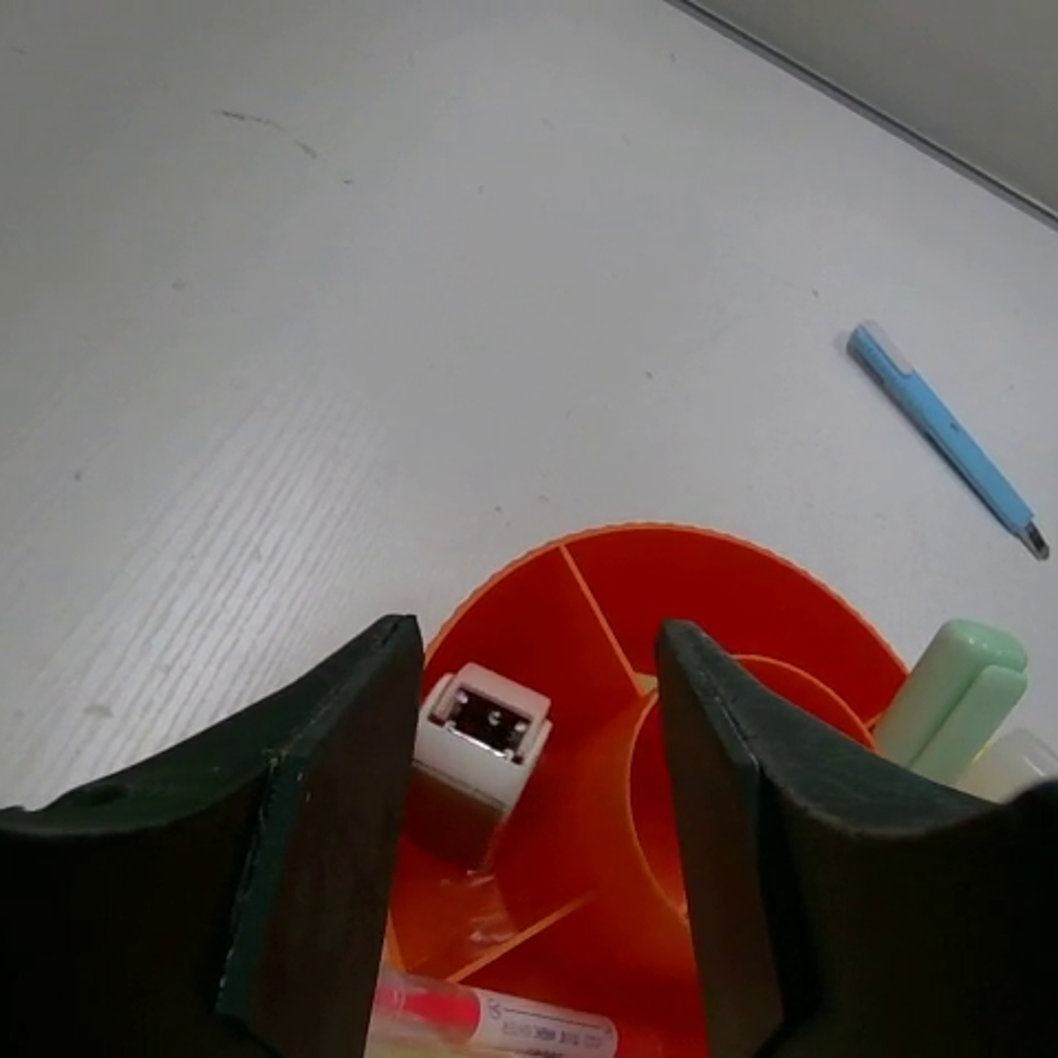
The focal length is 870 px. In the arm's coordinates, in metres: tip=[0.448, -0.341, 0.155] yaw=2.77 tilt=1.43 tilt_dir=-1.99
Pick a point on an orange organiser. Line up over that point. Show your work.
Orange organiser: at (576, 915)
Going straight down, the gripper lands at: (479, 717)
Error right in the image ≈ 0.023 m
Error up in the image ≈ -0.039 m
Image right, in the arm's axes = (cos(yaw), sin(yaw)) = (cos(2.77), sin(2.77)) = (-0.932, 0.363)
Image up, in the arm's axes = (-sin(yaw), cos(yaw)) = (-0.363, -0.932)
Move = error right * image right + error up * image up = 0.023 * (-0.932, 0.363) + (-0.039) * (-0.363, -0.932) = (-0.007, 0.045) m
Target = tip + move = (0.448, -0.341) + (-0.007, 0.045) = (0.441, -0.296) m
Length of the move = sqrt((-0.007)^2 + 0.045^2) = 0.046 m
Lined up before moving (within 0.02 m)? 0.046 >= 0.02, so no
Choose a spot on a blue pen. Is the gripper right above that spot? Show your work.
Blue pen: at (869, 342)
Going straight down, the gripper lands at: (479, 717)
Error right in the image ≈ 0.199 m
Error up in the image ≈ 0.234 m
Image right, in the arm's axes = (cos(yaw), sin(yaw)) = (cos(2.77), sin(2.77)) = (-0.932, 0.363)
Image up, in the arm's axes = (-sin(yaw), cos(yaw)) = (-0.363, -0.932)
Move = error right * image right + error up * image up = 0.199 * (-0.932, 0.363) + 0.234 * (-0.363, -0.932) = (-0.270, -0.146) m
Target = tip + move = (0.448, -0.341) + (-0.270, -0.146) = (0.178, -0.487) m
Length of the move = sqrt((-0.270)^2 + (-0.146)^2) = 0.307 m
Lined up (within 0.02 m)? 0.307 >= 0.02, so no
